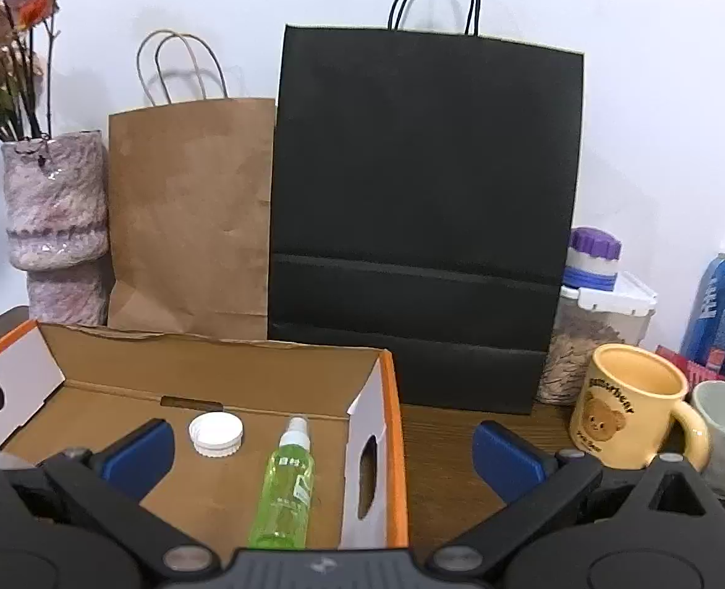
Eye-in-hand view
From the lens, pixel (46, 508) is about 2.6 inches away.
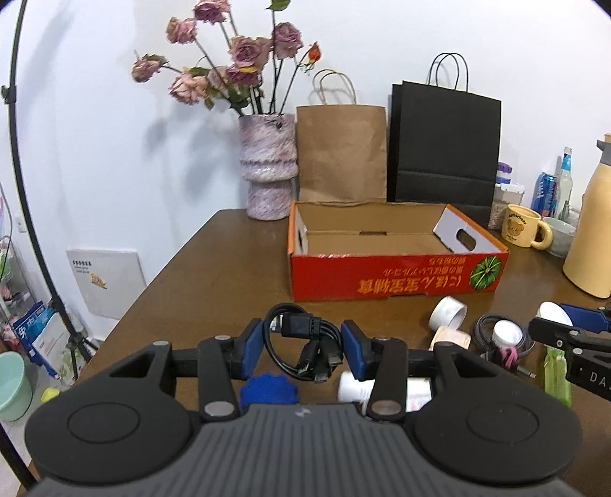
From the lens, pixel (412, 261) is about 13.4 inches away.
